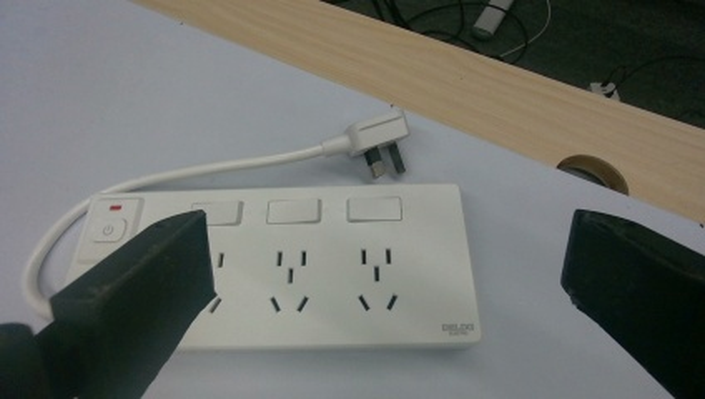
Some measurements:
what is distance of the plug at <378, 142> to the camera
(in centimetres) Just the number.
21.0
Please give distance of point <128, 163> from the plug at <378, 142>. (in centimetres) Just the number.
17.6
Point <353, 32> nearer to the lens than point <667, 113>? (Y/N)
Y
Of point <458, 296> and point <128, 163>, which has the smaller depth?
point <458, 296>
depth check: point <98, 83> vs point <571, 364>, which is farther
point <98, 83>
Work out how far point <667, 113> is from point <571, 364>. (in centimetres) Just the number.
120.6
